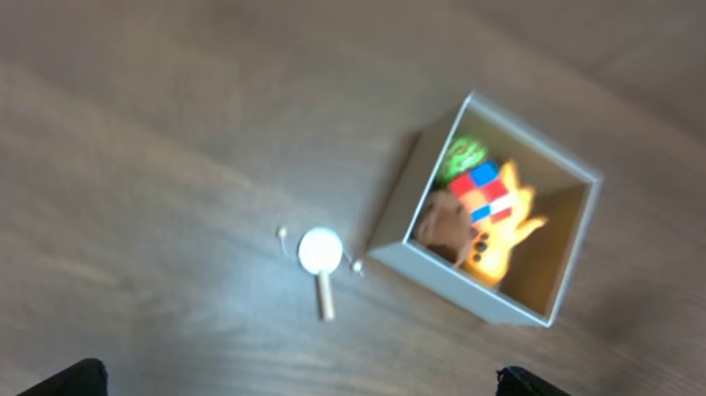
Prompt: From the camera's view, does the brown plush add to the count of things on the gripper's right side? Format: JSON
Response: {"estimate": "yes"}

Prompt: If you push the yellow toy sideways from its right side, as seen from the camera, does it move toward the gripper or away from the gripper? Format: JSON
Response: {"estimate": "toward the gripper"}

